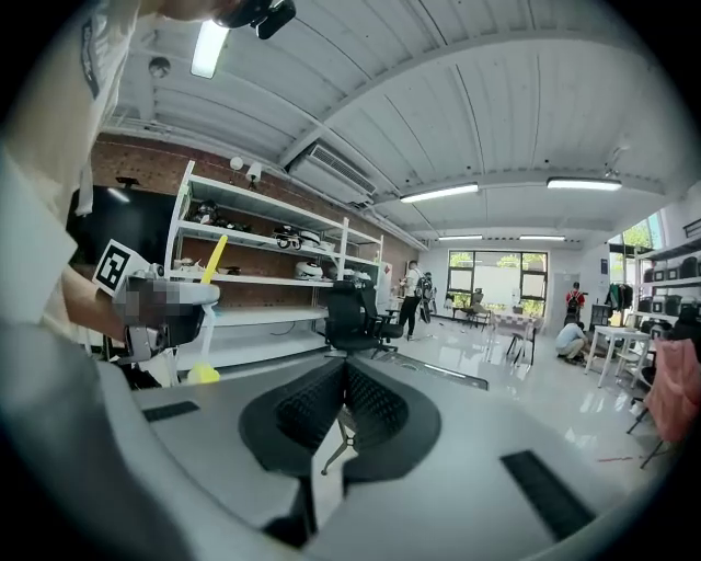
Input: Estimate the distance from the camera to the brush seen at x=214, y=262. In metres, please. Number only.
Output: 0.21
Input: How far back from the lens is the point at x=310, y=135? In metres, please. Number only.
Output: 1.51
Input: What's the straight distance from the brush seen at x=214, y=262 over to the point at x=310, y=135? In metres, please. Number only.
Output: 2.07
